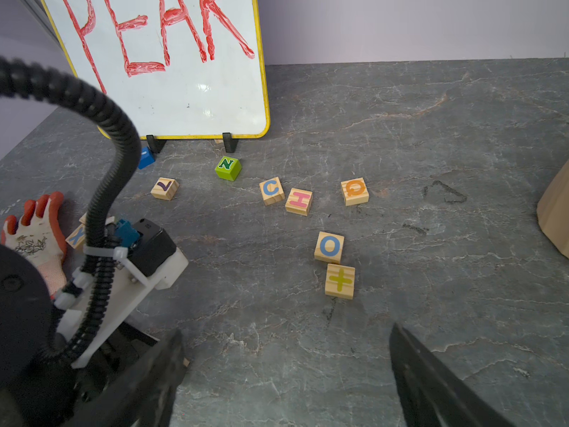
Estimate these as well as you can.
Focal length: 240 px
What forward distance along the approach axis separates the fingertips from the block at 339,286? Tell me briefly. Approximately 13.1 centimetres.
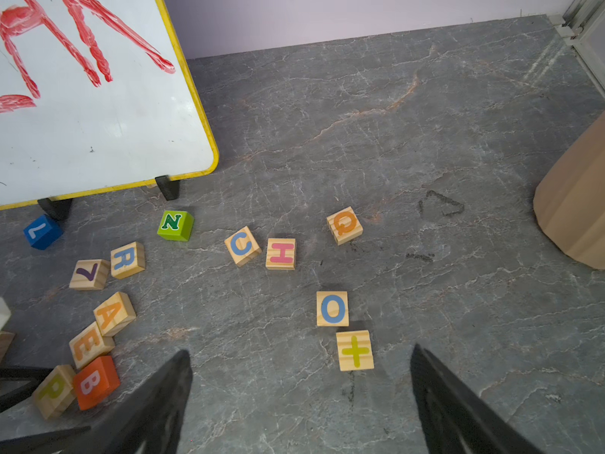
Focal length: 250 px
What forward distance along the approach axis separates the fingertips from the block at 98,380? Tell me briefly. Approximately 8.6 centimetres.
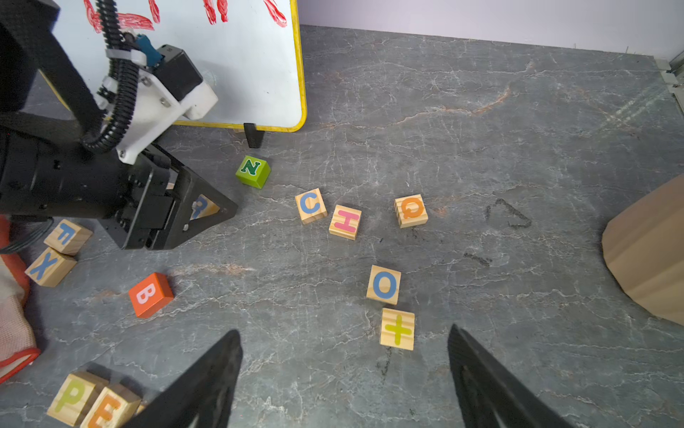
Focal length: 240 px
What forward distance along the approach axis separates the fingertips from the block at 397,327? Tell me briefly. Approximately 9.0 centimetres.
